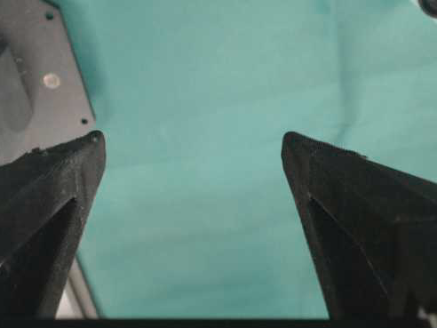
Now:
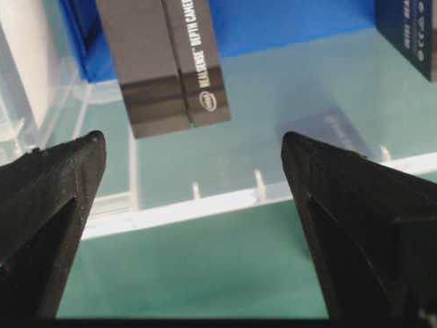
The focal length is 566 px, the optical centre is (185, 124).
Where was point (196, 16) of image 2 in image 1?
out of view
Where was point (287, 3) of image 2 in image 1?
out of view
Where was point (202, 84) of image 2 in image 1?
out of view
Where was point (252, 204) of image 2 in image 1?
out of view
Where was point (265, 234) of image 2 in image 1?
out of view
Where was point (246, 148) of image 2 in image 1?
out of view
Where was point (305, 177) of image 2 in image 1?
on the gripper
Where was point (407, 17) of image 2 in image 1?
out of view
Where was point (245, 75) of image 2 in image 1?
out of view
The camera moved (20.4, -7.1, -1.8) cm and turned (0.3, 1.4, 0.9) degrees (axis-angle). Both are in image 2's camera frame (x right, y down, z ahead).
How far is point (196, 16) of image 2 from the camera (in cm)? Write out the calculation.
Same point in image 1: out of view, so can't triangulate
Depth by eye ≈ 27.1 cm
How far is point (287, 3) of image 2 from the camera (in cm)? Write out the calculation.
Same point in image 1: out of view, so can't triangulate
Depth by eye ≈ 36.4 cm
